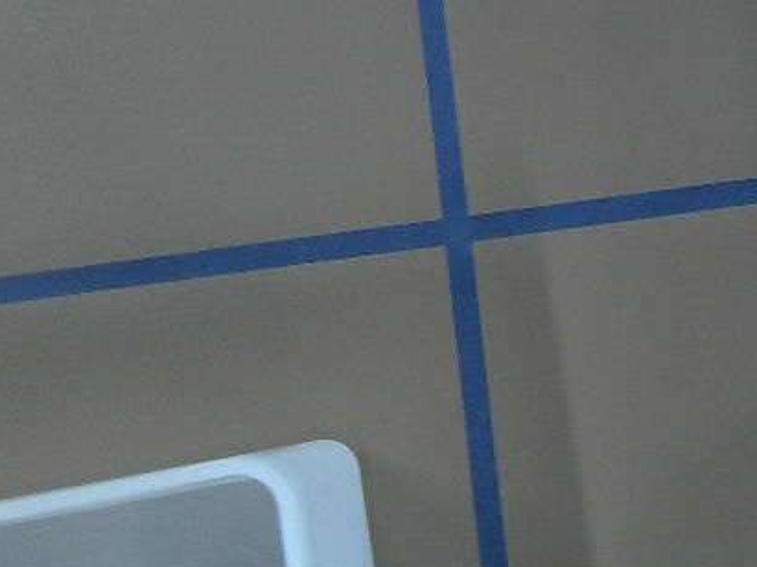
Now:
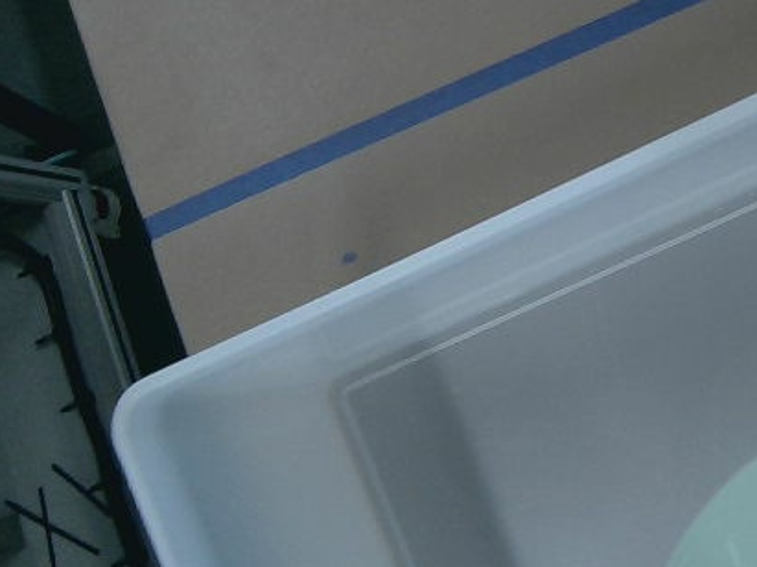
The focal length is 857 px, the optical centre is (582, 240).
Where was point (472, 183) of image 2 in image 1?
out of view
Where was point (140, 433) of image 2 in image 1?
out of view
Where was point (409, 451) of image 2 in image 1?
out of view
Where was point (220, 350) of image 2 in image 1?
out of view
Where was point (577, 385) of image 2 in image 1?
out of view
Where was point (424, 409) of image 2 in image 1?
out of view
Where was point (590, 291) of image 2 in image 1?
out of view
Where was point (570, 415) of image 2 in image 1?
out of view
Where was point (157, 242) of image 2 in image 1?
out of view
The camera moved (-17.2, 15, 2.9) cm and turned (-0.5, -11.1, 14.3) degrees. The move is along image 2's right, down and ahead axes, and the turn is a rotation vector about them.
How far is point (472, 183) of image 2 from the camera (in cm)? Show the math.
Match in image 1: out of view, so can't triangulate
Estimated depth ≈ 32.9 cm
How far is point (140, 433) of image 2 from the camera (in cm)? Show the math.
Match in image 1: out of view, so can't triangulate
Estimated depth ≈ 23.9 cm
